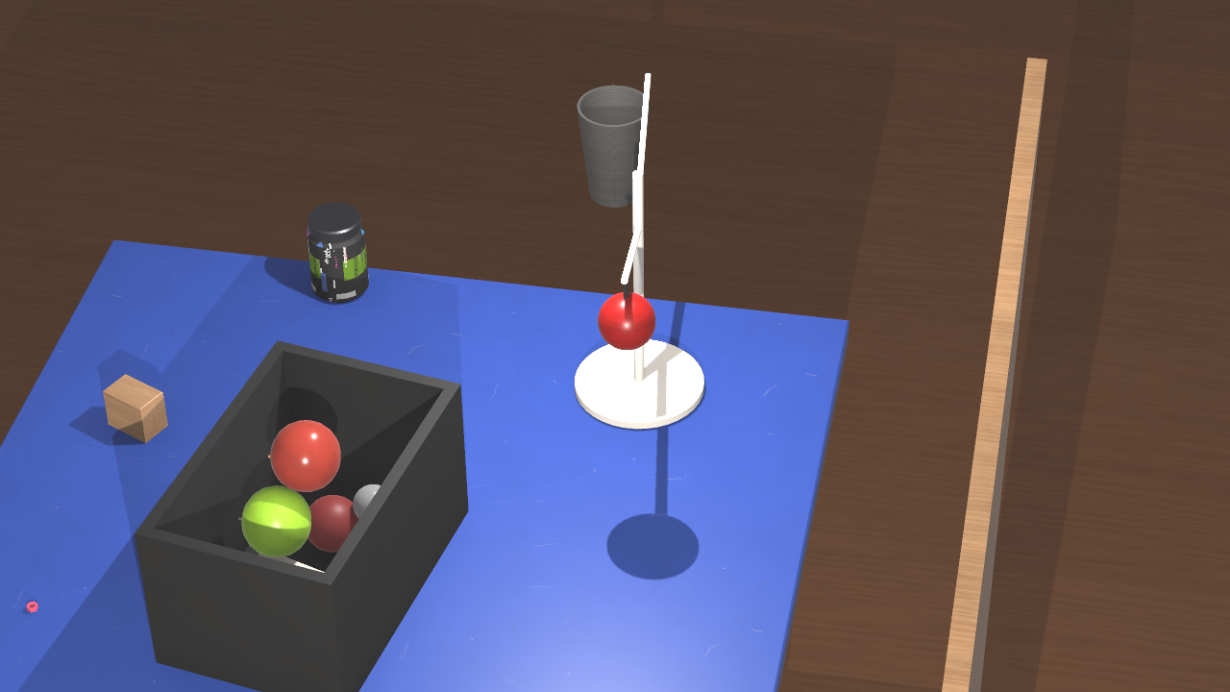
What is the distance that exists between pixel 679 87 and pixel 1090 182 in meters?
0.776

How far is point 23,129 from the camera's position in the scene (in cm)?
496.2

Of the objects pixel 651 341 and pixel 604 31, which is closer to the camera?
pixel 651 341

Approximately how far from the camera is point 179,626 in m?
2.593

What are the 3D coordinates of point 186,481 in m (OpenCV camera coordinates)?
(-0.404, 0.128, 2.587)

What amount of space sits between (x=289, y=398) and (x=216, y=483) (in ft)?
0.515

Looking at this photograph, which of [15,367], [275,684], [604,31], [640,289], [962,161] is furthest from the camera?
[604,31]

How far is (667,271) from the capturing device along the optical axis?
4.615 metres

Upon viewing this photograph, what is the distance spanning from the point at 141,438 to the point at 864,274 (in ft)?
6.427

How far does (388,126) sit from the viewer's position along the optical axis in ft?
16.259

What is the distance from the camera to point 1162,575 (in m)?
4.037

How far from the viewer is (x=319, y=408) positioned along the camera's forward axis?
9.085 ft

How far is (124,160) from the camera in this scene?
4884 mm

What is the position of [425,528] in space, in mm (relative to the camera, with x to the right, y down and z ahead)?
(-186, 178, 2686)

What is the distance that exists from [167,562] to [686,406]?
626 millimetres

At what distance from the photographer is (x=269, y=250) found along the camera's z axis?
467.3cm

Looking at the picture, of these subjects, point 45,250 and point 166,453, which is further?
point 45,250
